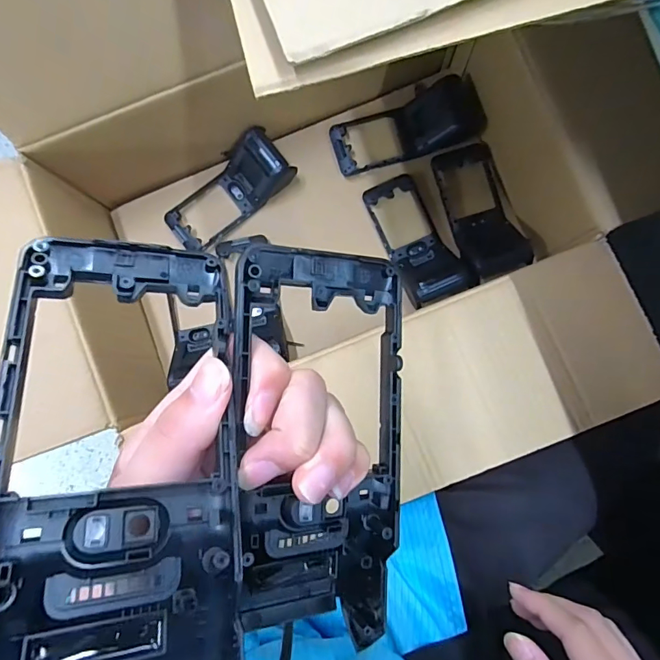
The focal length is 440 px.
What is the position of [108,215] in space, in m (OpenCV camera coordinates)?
(-0.310, -0.160, 0.616)

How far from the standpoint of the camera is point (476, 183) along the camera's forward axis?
0.59 metres

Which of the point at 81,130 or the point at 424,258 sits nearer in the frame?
the point at 81,130

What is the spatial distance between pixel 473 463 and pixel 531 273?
0.626 ft

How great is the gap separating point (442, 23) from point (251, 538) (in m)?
0.26

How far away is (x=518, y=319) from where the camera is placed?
0.42 meters

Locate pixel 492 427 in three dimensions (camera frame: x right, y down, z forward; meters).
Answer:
(0.152, 0.091, 0.414)

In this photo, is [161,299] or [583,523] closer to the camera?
[583,523]

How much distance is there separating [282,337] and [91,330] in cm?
21.6

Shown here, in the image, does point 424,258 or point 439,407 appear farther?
point 424,258

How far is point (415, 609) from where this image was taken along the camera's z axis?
0.35 m

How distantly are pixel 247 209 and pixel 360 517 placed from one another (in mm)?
491

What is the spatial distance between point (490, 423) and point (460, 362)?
0.06m

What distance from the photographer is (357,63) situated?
0.759 feet

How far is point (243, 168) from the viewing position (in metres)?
0.59

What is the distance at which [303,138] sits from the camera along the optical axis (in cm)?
60.8

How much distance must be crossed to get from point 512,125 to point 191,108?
38.3 centimetres

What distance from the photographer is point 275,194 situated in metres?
0.60

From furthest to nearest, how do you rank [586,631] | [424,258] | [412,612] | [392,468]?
[424,258]
[412,612]
[586,631]
[392,468]

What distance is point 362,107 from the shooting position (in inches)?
23.84

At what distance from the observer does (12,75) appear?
0.42 metres

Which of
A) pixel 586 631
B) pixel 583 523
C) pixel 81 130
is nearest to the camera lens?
pixel 586 631

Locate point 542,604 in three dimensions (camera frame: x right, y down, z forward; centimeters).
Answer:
(13.3, 17.2, 27.6)
